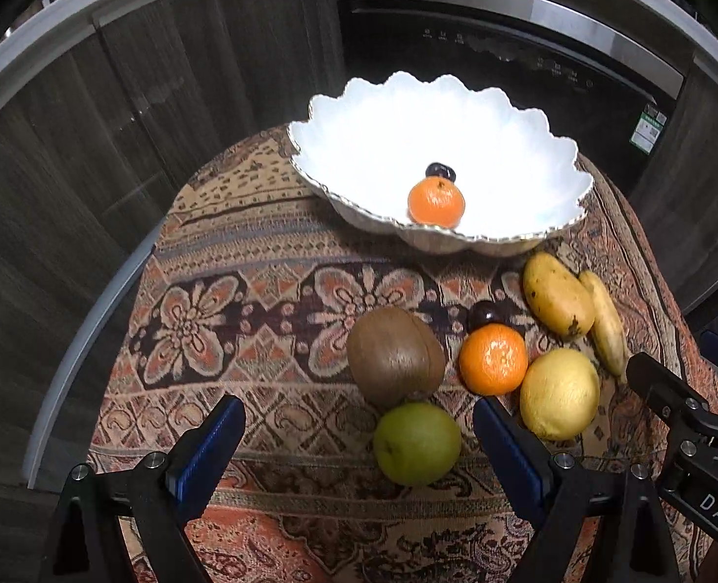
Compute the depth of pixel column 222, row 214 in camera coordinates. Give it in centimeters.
The camera is 28.8 centimeters from pixel column 222, row 214.
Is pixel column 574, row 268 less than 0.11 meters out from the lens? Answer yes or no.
No.
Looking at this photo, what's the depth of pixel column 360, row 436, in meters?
It's about 0.172 meters away.
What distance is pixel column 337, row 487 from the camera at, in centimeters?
Depth: 15.4 centimeters.
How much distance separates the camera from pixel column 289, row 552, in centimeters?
Depth: 13.1 centimeters.
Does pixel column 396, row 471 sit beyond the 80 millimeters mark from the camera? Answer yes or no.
Yes.
